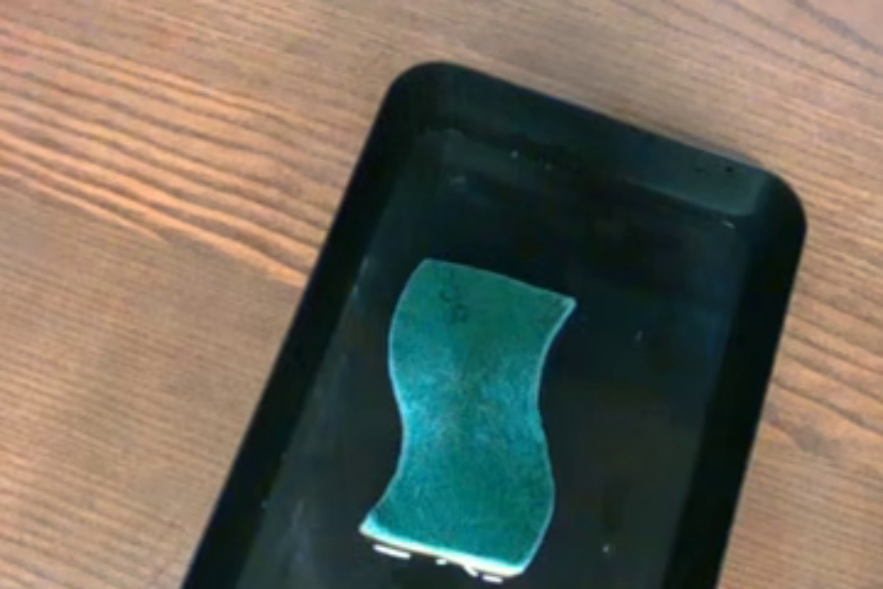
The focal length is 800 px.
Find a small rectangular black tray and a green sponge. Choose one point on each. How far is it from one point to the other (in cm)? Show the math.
Small rectangular black tray: pixel (705, 452), depth ≈ 34.3 cm
Green sponge: pixel (472, 413), depth ≈ 31.2 cm
Offset across the image ≈ 10.2 cm
Depth offset = 34.3 - 31.2 = 3.1 cm
Distance = √(offset across the image² + depth offset²) = √(10.2² + 3.1²) = 10.7 cm
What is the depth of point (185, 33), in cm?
37.9
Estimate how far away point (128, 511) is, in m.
0.327
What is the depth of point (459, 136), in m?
0.364
